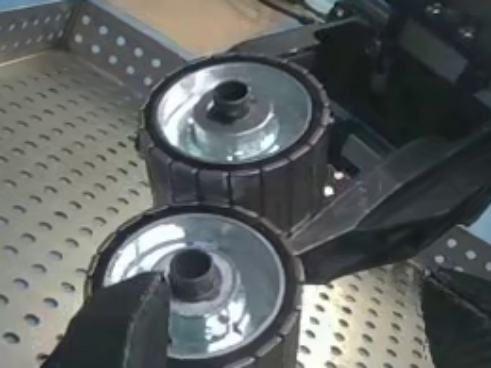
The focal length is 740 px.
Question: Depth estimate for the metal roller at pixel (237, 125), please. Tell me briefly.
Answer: 14.6 cm, roughly.

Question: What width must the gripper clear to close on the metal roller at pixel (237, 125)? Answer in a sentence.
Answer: That'd be about 3.8 cm.

